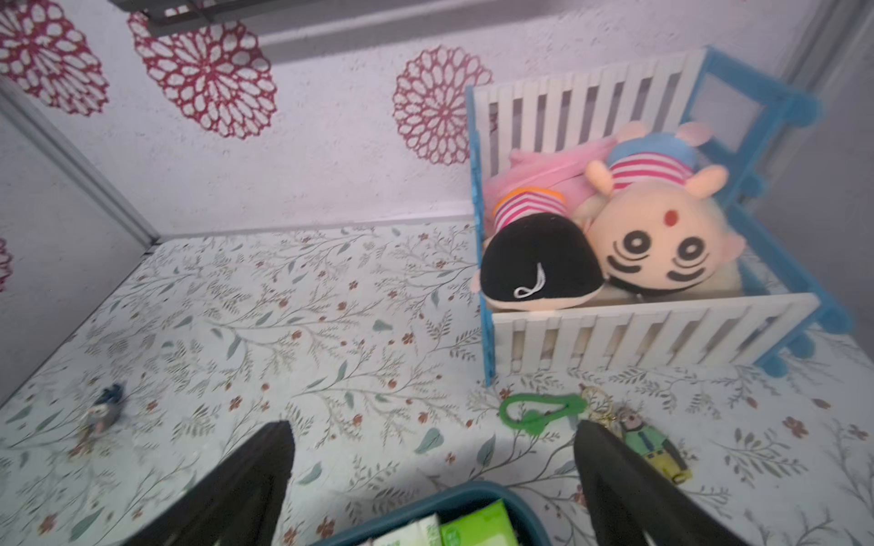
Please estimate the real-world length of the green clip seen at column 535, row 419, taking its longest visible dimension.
2.9 inches
